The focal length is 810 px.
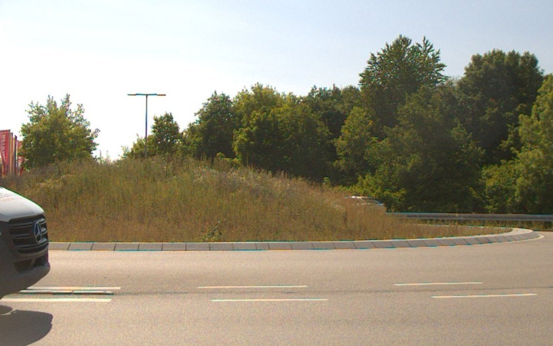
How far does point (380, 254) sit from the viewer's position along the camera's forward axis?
658 inches

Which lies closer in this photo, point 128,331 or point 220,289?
point 128,331

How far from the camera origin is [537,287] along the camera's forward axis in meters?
11.8

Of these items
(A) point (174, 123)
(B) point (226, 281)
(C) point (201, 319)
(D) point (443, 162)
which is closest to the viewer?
(C) point (201, 319)

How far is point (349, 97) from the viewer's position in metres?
75.1

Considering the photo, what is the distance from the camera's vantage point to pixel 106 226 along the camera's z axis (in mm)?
23437

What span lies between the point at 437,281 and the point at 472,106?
190 feet

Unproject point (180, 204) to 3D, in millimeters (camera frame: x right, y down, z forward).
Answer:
(-2968, 930, 24969)

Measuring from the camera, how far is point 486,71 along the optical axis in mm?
69150

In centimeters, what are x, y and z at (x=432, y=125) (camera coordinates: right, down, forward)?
(1074, -313, 5634)

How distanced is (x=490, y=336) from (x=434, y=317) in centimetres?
109

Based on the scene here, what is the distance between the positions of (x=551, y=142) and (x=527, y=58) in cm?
2541

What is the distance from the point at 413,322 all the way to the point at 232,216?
15375 mm

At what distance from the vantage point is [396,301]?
1024 cm

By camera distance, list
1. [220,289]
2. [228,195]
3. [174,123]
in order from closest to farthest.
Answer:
[220,289] < [228,195] < [174,123]

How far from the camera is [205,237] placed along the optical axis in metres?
21.8

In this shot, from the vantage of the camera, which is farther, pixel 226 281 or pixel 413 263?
pixel 413 263

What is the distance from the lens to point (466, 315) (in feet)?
30.3

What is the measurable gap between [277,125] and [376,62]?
11537 millimetres

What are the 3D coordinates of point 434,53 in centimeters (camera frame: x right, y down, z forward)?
(1490, -1074, 7728)

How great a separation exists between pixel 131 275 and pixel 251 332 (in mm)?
5063

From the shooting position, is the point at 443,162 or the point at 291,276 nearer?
the point at 291,276

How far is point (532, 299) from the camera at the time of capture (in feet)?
34.9
